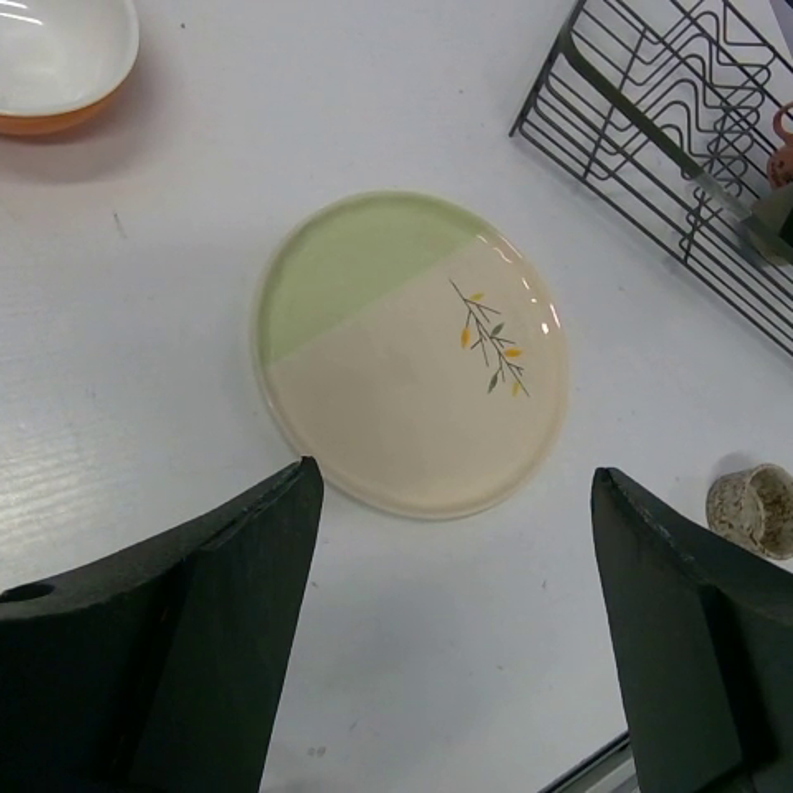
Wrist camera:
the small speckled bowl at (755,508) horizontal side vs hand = Right
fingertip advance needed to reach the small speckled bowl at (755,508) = 0.187 m
